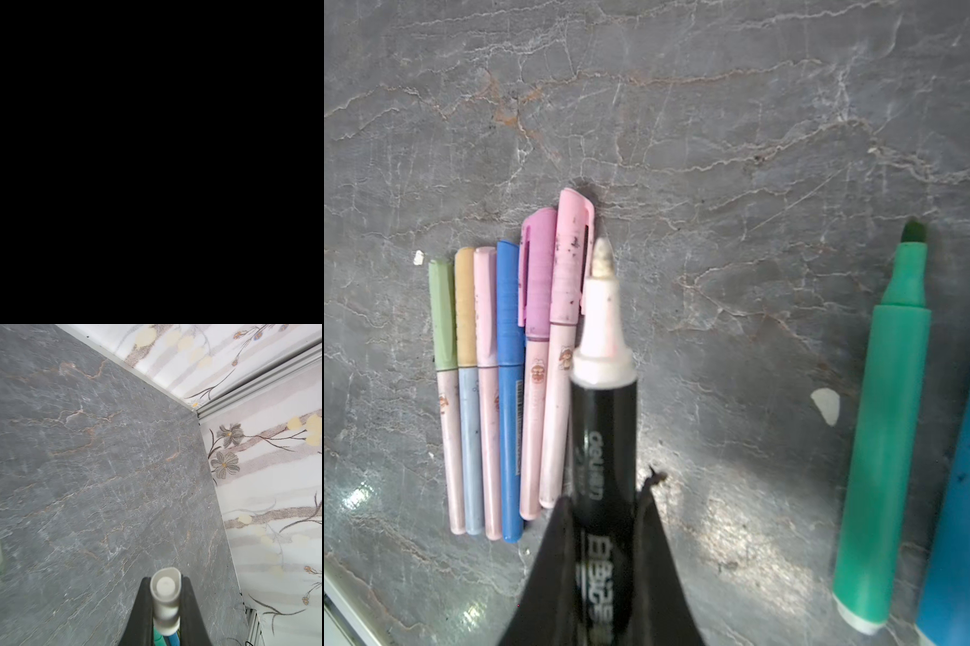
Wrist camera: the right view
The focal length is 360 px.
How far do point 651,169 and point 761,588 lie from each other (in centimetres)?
16.4

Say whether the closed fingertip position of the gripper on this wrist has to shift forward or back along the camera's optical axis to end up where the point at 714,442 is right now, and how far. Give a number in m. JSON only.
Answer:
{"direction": "forward", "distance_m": 0.059}

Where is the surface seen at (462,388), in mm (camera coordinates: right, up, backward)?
(-95, -31, -179)

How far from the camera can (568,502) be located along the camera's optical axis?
74 millimetres

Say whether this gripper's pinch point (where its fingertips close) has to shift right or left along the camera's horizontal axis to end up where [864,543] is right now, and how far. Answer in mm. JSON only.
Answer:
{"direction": "right", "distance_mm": 81}

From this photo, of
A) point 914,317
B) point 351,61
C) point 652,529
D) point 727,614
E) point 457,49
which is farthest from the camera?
point 351,61

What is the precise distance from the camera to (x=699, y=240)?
15.6cm

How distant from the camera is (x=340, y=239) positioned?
22.6 cm

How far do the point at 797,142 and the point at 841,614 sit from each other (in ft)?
0.511

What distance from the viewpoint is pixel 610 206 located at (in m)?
0.167

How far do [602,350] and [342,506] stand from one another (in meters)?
0.270

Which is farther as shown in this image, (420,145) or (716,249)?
(420,145)

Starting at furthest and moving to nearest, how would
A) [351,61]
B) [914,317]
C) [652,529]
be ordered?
[351,61] → [914,317] → [652,529]

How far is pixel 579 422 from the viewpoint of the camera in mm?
67

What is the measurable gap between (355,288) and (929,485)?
30.7 cm

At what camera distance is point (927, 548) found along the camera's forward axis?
13.6 cm

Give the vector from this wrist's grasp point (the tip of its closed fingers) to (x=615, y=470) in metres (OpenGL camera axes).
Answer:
(0.007, 0.022, 0.028)

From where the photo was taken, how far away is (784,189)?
0.482 feet

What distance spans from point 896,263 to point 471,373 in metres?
0.182

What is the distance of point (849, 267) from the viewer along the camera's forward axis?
14.1cm

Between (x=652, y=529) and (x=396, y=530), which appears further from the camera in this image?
(x=396, y=530)

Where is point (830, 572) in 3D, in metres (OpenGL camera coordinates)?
(0.064, -0.083, -0.143)

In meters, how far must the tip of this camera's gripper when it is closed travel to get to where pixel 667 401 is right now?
0.070

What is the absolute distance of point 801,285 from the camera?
145 millimetres

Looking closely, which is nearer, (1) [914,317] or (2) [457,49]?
(1) [914,317]

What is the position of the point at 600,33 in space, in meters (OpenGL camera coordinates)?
(-0.023, 0.130, -0.170)

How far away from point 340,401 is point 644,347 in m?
0.218
